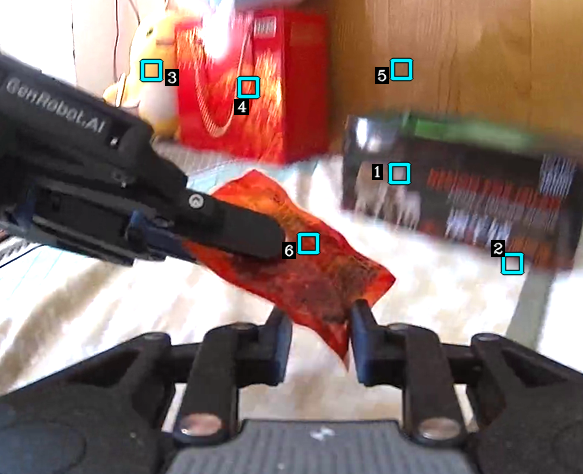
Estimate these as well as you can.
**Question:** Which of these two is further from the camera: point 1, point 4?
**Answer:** Point 4, I'd say.

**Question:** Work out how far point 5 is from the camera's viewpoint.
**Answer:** Point 5 sits about 45.2 cm away.

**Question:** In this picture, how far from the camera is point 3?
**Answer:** That's 55.0 cm.

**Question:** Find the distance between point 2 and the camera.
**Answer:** Maybe 25.1 cm.

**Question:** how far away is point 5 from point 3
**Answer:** Looks like 36.5 cm.

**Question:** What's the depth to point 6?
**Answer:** Roughly 14.7 cm from the viewpoint.

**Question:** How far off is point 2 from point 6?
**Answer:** Approximately 18.1 cm.

